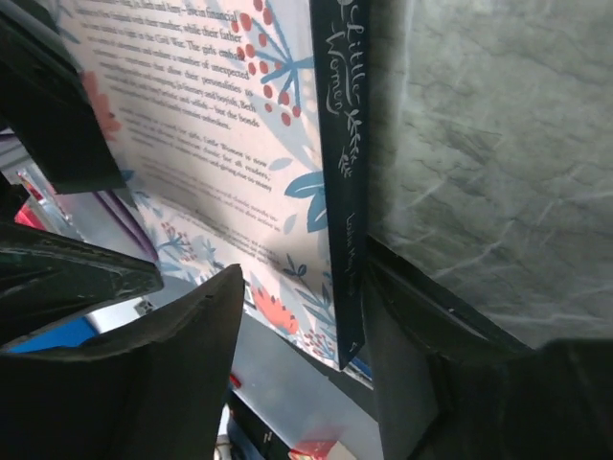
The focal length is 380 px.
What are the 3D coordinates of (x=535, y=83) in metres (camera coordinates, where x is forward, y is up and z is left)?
(0.075, 0.029, -0.045)

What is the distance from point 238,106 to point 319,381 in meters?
0.23

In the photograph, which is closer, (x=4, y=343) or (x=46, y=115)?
(x=4, y=343)

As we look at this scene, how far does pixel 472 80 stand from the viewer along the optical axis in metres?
0.08

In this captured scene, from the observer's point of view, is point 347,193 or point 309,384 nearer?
point 347,193

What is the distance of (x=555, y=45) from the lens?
0.226 ft

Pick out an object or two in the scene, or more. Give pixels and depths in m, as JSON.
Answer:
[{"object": "pale pink patterned book", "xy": [192, 144], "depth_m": 0.139}]

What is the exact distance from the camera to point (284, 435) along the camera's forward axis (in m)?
0.55

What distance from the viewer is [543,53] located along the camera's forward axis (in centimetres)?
7.1

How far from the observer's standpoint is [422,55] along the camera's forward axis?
87 millimetres

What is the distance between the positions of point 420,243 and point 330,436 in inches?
12.15

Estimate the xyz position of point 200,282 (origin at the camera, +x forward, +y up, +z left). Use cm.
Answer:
(22.0, -3.2, 6.6)

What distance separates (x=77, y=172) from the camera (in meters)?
0.21

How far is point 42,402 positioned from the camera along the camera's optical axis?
44 millimetres

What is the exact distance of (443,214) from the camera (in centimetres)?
11.1

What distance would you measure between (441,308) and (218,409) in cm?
8.4

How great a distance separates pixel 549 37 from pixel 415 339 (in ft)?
0.21

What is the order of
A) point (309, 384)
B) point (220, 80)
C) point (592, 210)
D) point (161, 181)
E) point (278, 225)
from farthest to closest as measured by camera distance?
point (309, 384) > point (161, 181) > point (278, 225) > point (220, 80) > point (592, 210)
